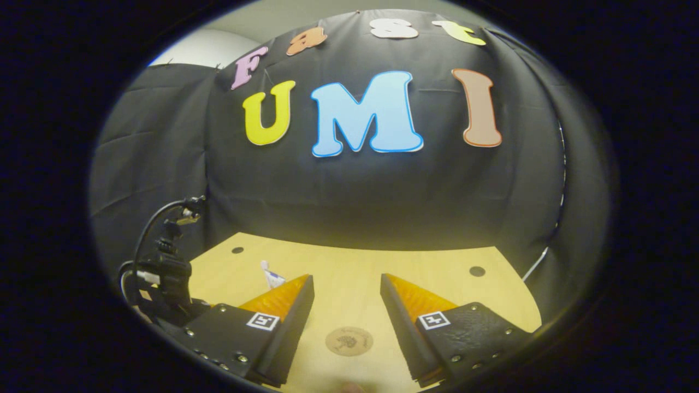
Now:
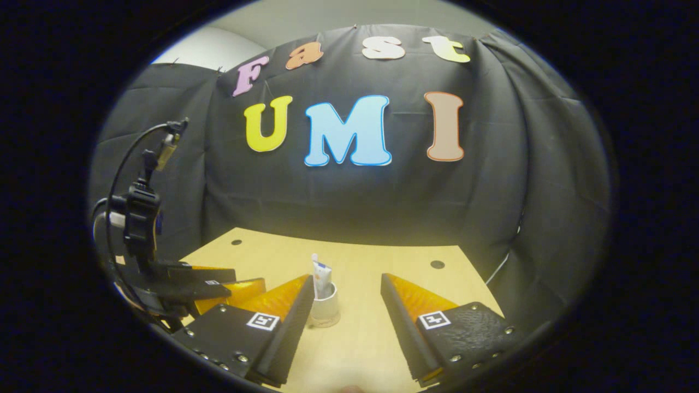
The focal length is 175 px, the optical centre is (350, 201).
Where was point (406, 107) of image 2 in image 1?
[432, 84]
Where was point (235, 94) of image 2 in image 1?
[233, 87]
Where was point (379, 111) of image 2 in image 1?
[402, 87]
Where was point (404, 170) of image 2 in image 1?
[437, 157]
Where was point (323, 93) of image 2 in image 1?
[331, 74]
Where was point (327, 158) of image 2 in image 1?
[340, 146]
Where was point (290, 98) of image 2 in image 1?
[293, 83]
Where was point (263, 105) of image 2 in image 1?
[263, 93]
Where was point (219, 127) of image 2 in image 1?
[218, 122]
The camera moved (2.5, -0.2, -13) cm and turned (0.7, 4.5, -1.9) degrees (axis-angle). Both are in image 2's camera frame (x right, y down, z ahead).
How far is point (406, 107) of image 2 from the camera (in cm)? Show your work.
Same point in image 1: (432, 84)
Lens distortion: too large to triangulate
Depth by eye ≈ 52.1 cm
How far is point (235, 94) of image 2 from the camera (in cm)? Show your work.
Same point in image 1: (233, 87)
Lens distortion: too large to triangulate
Depth by eye ≈ 65.5 cm
